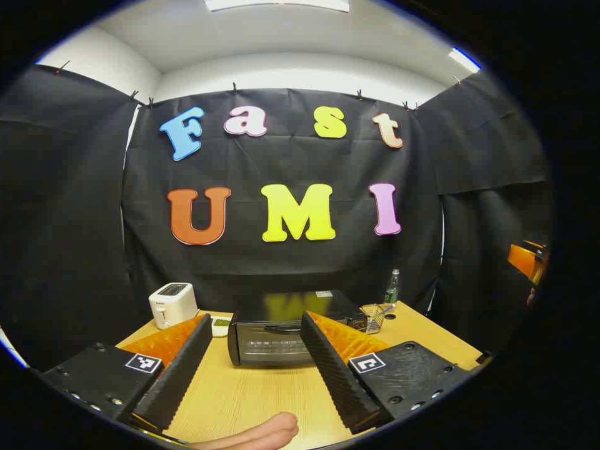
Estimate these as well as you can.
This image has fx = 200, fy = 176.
- Could you check which is nearer to the camera, the electric oven at [279, 334] or the white toaster at [172, 304]?
- the electric oven
- Compare the depth of point [349, 199] and point [190, 310]. Which is farther?
- point [349, 199]
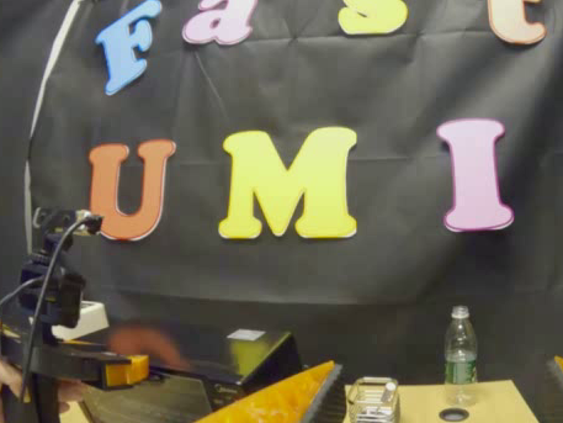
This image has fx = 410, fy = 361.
- Could you check which is nearer to the camera, point [552, 152] or the oven at [202, 373]?
- the oven at [202, 373]
- Compare the depth of point [514, 141] and point [260, 337]. Which is farther?
- point [514, 141]
